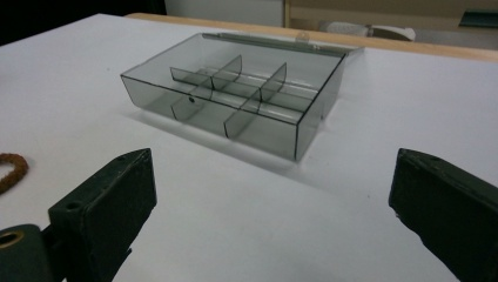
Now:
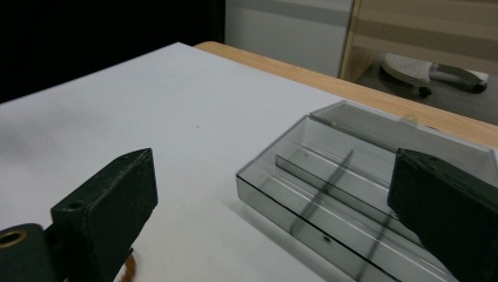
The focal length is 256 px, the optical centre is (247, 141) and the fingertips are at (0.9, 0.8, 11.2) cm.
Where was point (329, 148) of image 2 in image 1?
[225, 62]
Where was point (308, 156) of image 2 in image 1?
[208, 73]
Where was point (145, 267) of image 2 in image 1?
[38, 167]
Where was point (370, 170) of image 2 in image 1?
[259, 73]
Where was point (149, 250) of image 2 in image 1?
[45, 156]
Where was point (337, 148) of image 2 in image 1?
[227, 58]
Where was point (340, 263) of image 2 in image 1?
[221, 129]
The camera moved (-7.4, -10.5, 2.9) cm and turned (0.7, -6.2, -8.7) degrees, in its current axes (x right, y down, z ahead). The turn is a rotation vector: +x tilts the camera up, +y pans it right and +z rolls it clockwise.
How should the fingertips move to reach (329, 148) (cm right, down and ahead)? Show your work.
Match in image 1: (225, 62)
Lens distortion: small
With the camera's turn undone = (225, 62) rotated by (-0.7, 6.2, 8.7) degrees = (265, 65)
Shift in y = 65 - 148 = -83 px
Pixels from centre = 65 - 141 = -76 px
Depth = (focal length * move down - pixels from centre * move ahead) / shift = (256 * (-10.5) - (-76) * 2.9) / (-83) = (-2688 - (-220.4)) / (-83) = -2467.6 / (-83) = 29.7 cm
Right of the camera = (x - centre x) * depth / focal length = (329 - 247) * 29.7 / 256 = 9.5 cm
Down from the camera = (y - centre y) * depth / focal length = (148 - 141) * 29.7 / 256 = 0.8 cm
From the fingertips = (right, down, depth) - fingertips = (9.5, 0.8, 29.7) - (0.9, 0.8, 11.2) = (8.6, 0.0, 18.5) cm
Would closing now pinch that exact spot? no
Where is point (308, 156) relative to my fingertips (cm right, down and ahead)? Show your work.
Match in image 1: (208, 73)
Lens distortion: small
With the camera's turn undone = (208, 73) rotated by (-0.7, 6.2, 8.7) degrees = (246, 74)
Shift in y = 74 - 156 = -82 px
Pixels from centre = 74 - 141 = -67 px
Depth = (focal length * move down - pixels from centre * move ahead) / shift = (256 * (-10.5) - (-67) * 2.9) / (-82) = (-2688 - (-194.3)) / (-82) = -2493.7 / (-82) = 30.4 cm
Right of the camera = (x - centre x) * depth / focal length = (308 - 247) * 30.4 / 256 = 7.2 cm
Down from the camera = (y - centre y) * depth / focal length = (156 - 141) * 30.4 / 256 = 1.8 cm
From the fingertips = (right, down, depth) - fingertips = (7.2, 1.8, 30.4) - (0.9, 0.8, 11.2) = (6.3, 1.0, 19.2) cm
Would closing now pinch that exact spot? no
